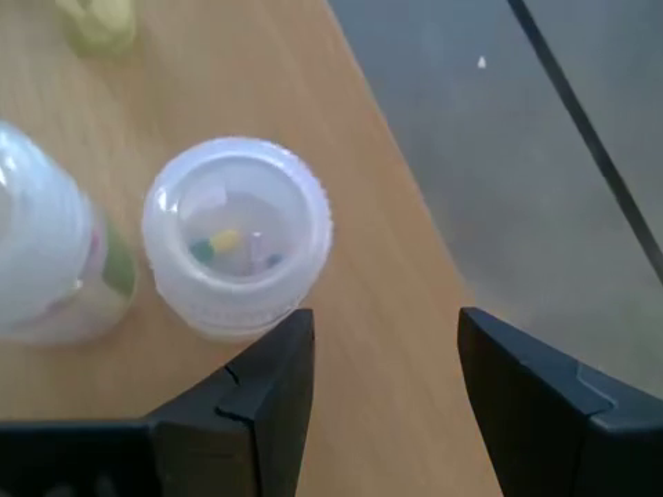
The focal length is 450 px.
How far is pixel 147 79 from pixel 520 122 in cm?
156.4

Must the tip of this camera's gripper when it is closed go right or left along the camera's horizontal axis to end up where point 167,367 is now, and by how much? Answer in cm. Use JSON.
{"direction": "left", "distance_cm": 6.0}

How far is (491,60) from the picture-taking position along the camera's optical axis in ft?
5.023

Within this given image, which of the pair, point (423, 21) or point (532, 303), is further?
point (423, 21)

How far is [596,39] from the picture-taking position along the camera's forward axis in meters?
1.686

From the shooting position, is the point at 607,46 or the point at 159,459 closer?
the point at 159,459

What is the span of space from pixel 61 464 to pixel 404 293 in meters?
0.118

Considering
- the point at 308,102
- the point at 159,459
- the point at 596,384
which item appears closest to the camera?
the point at 159,459

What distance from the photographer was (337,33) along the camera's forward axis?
0.163 meters

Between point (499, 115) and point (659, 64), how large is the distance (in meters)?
0.865

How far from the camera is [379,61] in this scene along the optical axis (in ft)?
4.648

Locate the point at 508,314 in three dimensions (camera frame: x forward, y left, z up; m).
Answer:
(1.285, -0.521, -0.192)

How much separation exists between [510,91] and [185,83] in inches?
62.99

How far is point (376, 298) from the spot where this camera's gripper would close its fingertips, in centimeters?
3.4

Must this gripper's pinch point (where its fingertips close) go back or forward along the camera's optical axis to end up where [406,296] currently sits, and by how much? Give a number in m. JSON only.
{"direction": "forward", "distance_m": 0.036}

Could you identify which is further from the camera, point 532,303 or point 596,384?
point 532,303

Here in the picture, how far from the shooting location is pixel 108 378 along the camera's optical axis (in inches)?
4.71

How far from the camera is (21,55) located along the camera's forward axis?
136 mm

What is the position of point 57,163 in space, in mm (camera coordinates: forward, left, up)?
(130, 78, 24)

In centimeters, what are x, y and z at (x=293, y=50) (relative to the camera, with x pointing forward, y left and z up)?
(15.7, 1.3, 7.0)

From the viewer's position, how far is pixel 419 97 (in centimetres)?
141.8

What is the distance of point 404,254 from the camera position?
148 millimetres

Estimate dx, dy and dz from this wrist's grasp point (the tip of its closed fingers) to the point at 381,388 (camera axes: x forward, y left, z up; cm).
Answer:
(2.7, 0.0, -2.4)

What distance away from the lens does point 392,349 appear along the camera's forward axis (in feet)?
0.457

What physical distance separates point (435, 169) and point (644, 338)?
86.1 centimetres

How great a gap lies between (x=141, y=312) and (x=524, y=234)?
4.626 ft

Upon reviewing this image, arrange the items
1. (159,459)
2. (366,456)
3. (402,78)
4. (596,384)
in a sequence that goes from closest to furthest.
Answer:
(159,459) → (596,384) → (366,456) → (402,78)
